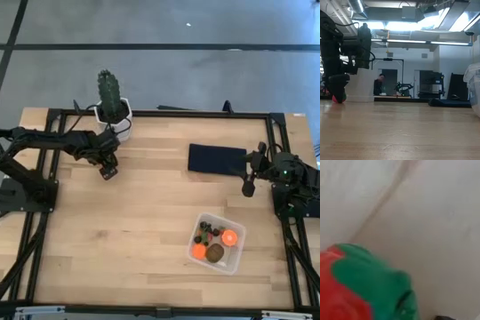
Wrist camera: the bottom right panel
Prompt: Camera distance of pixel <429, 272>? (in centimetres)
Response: 10.7 cm from the camera.

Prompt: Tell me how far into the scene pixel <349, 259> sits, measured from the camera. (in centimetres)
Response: 7.8 cm from the camera.

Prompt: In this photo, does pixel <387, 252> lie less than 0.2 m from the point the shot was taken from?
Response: yes

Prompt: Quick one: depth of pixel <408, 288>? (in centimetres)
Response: The depth is 8.1 cm.

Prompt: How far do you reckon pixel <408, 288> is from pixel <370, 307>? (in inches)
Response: Somewhere around 0.6 in.

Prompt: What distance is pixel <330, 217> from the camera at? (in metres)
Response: 0.102 m, roughly.

